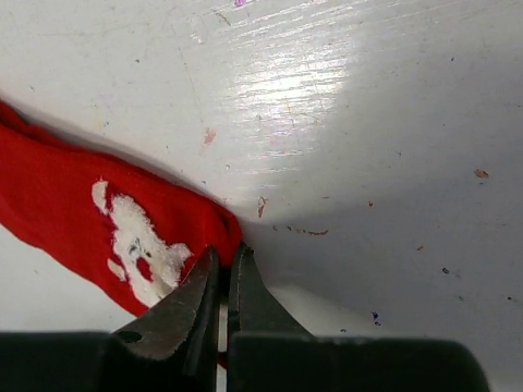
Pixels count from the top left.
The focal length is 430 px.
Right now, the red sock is 44 millimetres from the gripper tips.
